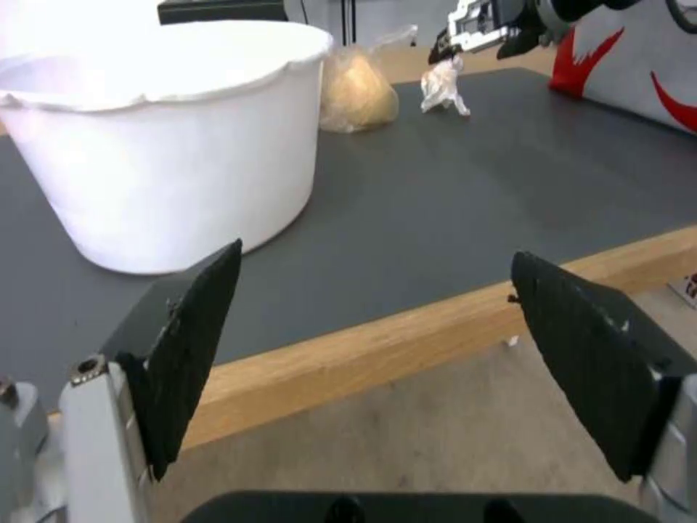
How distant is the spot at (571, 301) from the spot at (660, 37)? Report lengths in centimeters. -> 40.8 centimeters
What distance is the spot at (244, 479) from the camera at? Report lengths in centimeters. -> 103.1 centimeters
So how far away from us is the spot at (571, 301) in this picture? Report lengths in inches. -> 3.7 inches
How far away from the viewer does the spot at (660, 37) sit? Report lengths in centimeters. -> 35.7 centimeters
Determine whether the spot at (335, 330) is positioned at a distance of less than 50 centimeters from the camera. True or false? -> True
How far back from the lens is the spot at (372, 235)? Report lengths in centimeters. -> 26.5 centimeters
